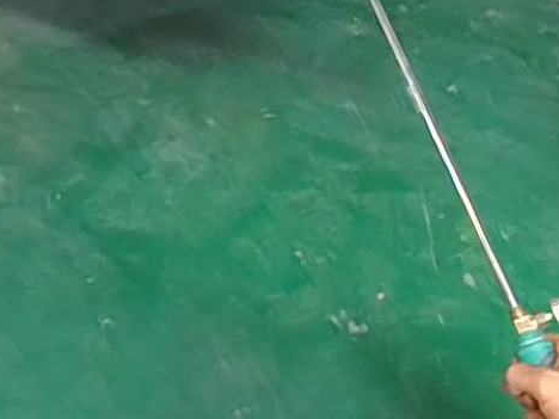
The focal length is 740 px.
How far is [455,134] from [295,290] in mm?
494

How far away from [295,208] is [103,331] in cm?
44.0

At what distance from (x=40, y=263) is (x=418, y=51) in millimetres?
978

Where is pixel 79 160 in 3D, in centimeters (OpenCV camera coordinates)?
(-44.5, -11.1, 166.2)

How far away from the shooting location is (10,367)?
136.8 cm

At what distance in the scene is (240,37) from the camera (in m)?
1.889

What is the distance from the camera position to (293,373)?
1.291m

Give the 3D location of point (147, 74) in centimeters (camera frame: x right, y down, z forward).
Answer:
(-32.5, -33.5, 182.0)

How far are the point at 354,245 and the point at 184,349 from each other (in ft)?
1.228

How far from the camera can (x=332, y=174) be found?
1558mm

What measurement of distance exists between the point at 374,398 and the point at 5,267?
779 mm

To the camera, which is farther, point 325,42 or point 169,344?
point 325,42

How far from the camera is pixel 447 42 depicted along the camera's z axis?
1735 millimetres

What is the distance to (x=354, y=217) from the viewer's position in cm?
147.8

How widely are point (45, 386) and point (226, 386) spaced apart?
321mm

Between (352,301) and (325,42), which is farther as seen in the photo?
(325,42)

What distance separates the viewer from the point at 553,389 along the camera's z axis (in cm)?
56.0

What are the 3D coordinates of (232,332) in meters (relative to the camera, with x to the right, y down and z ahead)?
(-0.084, 0.221, 1.356)

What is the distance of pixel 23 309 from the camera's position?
144.1 centimetres

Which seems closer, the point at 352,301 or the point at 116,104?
the point at 352,301

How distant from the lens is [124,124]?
1713 mm
